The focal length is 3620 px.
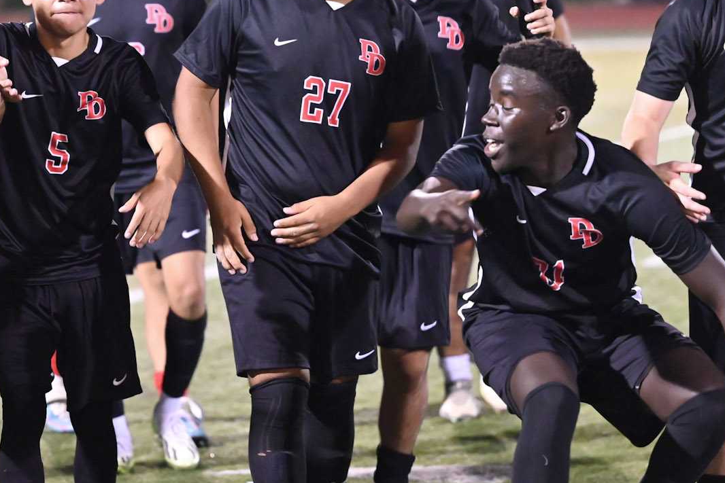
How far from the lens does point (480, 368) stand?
962cm

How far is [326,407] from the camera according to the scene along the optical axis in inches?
420

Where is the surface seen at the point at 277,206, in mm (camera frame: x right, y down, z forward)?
(-245, -102, 10397)

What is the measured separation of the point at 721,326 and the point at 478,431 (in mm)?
4653

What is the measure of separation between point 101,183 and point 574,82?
1.71 meters

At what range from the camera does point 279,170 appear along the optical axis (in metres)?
10.4

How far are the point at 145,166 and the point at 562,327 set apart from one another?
4.41 m

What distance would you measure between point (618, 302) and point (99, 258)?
167 cm

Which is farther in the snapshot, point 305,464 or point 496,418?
point 496,418

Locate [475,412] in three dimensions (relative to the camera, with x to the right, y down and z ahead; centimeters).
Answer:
(46, 70, 1480)

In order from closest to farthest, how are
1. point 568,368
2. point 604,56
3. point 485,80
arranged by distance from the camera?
1. point 568,368
2. point 485,80
3. point 604,56

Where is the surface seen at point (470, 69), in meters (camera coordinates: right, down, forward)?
(0.40, -0.64, 13.45)

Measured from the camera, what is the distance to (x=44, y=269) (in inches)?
411

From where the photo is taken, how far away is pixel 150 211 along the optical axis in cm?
1014

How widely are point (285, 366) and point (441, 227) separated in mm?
1455

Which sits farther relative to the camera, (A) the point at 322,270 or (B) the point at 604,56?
(B) the point at 604,56

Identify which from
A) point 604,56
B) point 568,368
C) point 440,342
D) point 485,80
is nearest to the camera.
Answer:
point 568,368

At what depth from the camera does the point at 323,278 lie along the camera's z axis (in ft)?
34.2

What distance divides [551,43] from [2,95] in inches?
59.9

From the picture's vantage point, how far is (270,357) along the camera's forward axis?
10172mm

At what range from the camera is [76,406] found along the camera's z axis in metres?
10.6

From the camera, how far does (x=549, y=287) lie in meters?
9.69

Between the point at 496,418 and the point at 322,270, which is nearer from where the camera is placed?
the point at 322,270
